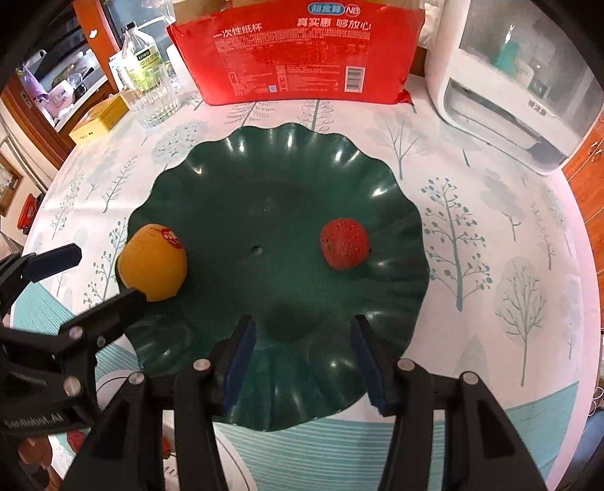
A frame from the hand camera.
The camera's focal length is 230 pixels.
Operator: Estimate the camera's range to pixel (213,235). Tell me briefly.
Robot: 6.9 inches from the camera.
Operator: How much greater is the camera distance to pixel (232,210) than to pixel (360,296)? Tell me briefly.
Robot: 1.3 inches, approximately.
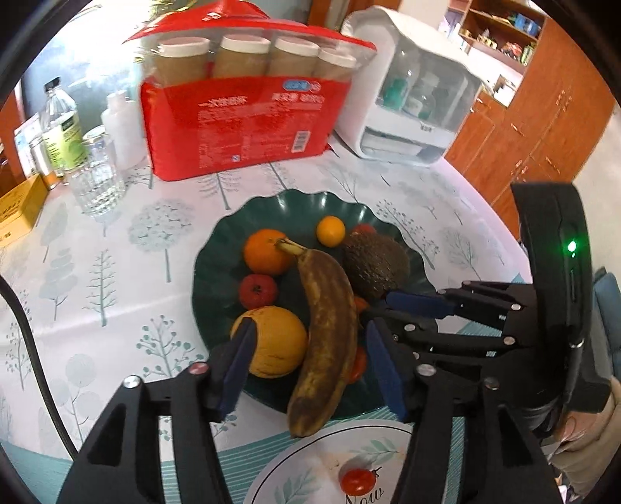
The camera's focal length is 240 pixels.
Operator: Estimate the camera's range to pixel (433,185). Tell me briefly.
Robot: 16.9 inches from the camera.
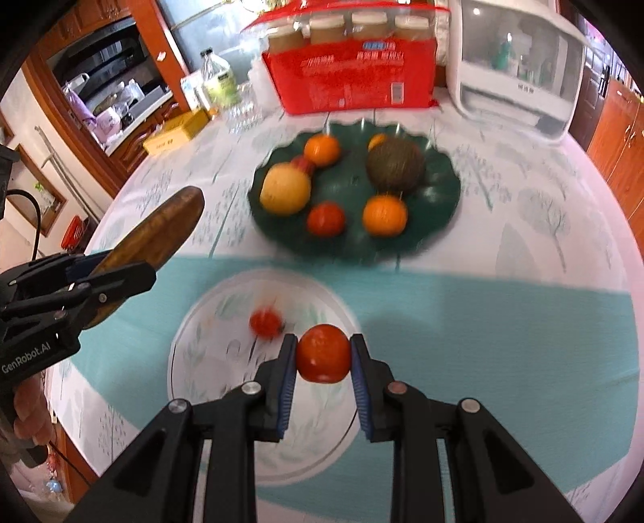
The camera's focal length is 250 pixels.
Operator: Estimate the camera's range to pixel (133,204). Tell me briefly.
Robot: 15.3 inches from the camera.
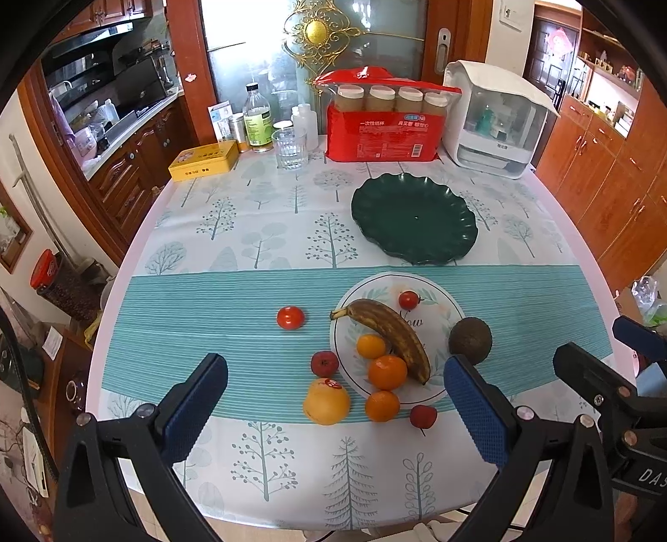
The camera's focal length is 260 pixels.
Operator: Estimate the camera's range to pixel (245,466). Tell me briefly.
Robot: 9.2 inches from the camera.
